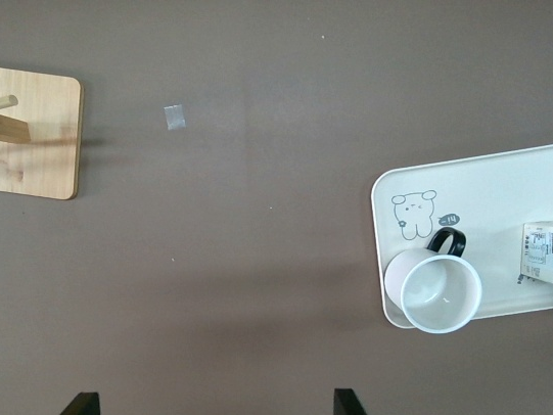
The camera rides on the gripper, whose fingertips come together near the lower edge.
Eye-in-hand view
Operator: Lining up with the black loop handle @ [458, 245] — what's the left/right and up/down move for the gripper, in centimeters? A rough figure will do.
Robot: Approximately 27 cm to the right and 4 cm up.
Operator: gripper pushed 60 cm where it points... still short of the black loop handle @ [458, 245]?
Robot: no
